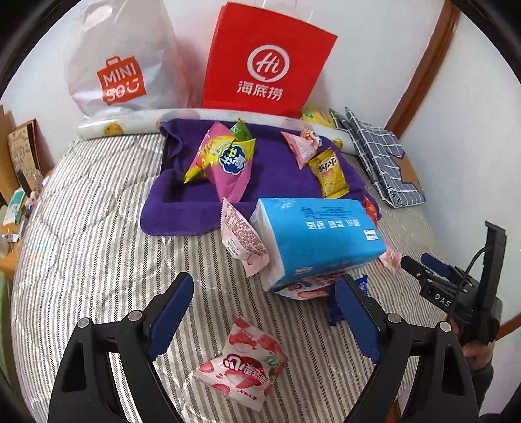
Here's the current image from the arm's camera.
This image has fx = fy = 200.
Q1. Estimate how far from the lens the white Miniso bag is. No need to be exact.
A1. 22 centimetres

Q2. What is the longest dimension of the pink packet seen at (241, 240)? No need to be exact.
A2. 7 centimetres

Q3. Kindly provide the distance between the purple towel seen at (176, 207) and the blue tissue pack seen at (310, 237). No need to be exact.
A3. 14 centimetres

